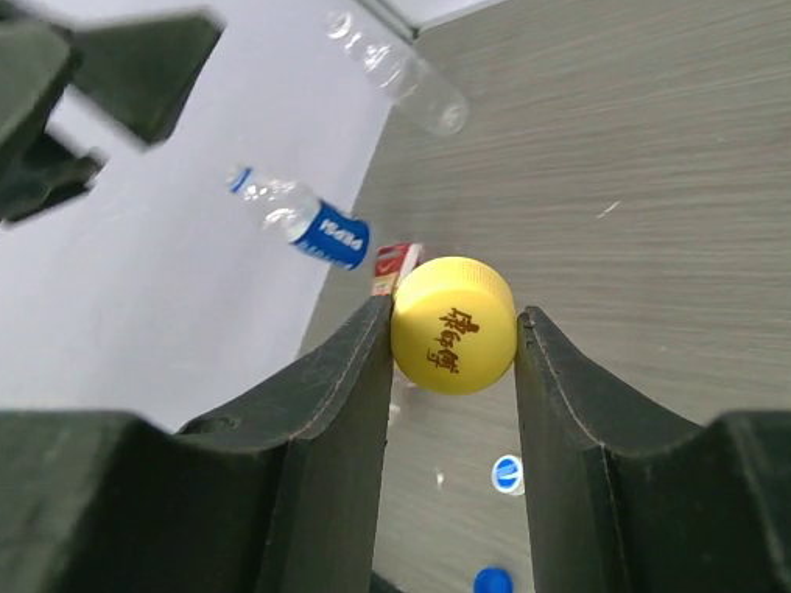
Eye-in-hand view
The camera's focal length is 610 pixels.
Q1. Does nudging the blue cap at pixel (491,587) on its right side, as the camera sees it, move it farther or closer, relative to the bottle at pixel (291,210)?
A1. Closer.

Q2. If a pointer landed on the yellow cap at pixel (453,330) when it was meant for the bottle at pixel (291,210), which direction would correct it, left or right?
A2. Left.

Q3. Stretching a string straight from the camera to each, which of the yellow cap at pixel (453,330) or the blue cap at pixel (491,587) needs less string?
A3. The yellow cap.

